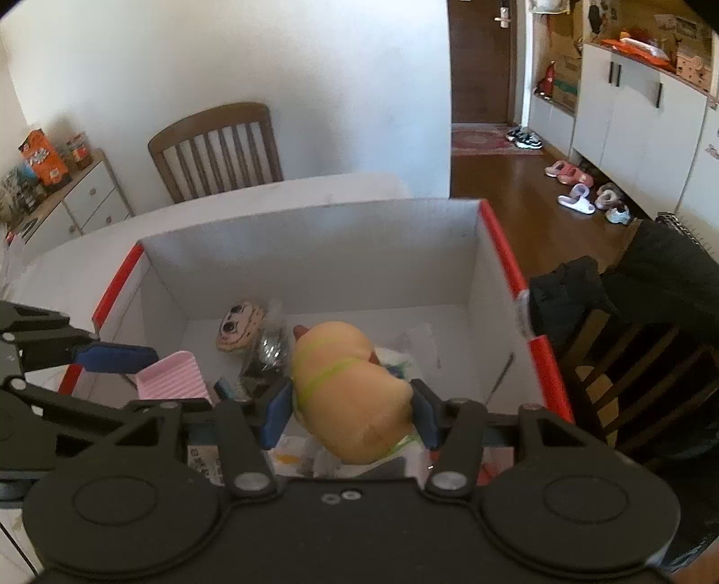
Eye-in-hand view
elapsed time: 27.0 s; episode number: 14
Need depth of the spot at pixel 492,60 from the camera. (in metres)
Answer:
1.979
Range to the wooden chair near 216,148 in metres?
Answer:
1.006
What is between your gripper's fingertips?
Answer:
A plush-looking tan object with a green stripe
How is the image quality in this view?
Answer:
The room is reasonably lit, but the picture looks a little soft and grainy.
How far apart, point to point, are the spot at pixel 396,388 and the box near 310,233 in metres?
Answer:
0.154
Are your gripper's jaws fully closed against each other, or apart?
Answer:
They are apart, with a gap between the two fingertips.
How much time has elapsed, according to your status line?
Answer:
27.0 s
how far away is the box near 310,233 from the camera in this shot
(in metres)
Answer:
0.238
